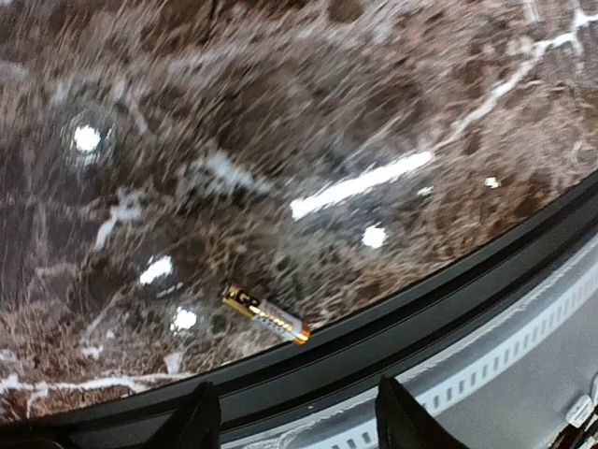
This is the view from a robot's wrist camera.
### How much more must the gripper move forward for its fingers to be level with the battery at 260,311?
47 mm

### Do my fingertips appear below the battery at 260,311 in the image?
Yes

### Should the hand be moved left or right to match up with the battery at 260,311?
Left

